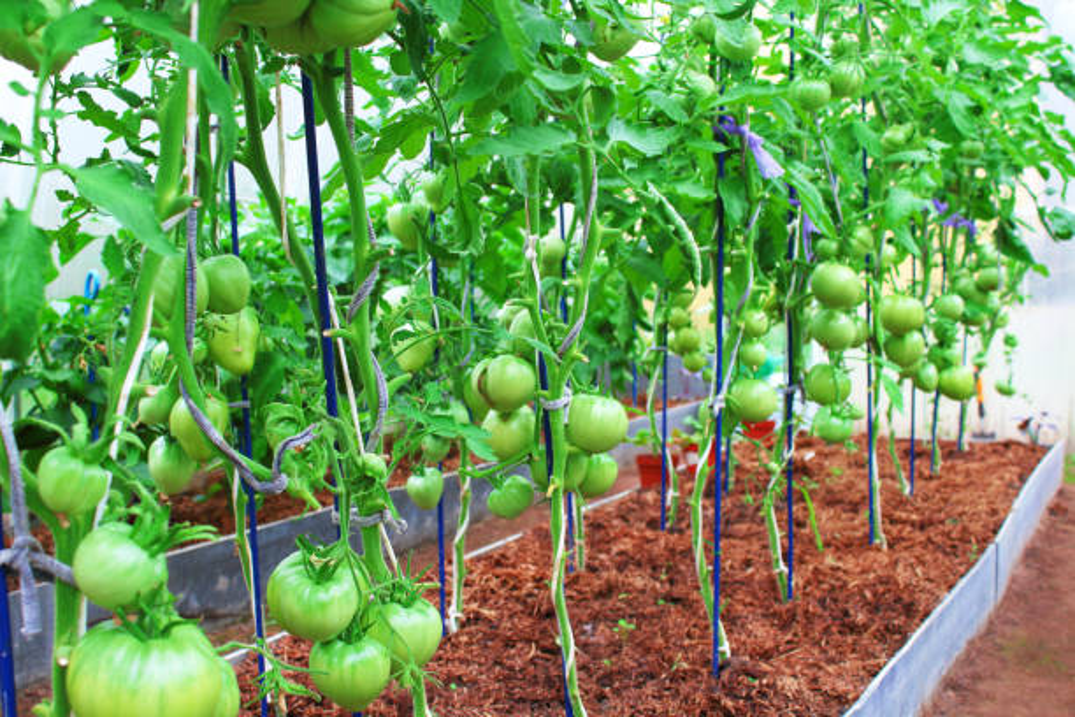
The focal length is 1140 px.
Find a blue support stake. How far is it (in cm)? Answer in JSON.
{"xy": [719, 434], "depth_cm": 180.5}
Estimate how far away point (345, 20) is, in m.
0.858
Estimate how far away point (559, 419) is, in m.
1.376
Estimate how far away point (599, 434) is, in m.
1.333
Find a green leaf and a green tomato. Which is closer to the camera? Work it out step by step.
Green leaf: pixel (123, 202), depth ≈ 75.3 cm
Green tomato: pixel (313, 598), depth ≈ 99.5 cm
Depths: 75.3 < 99.5
Closer to the camera: green leaf
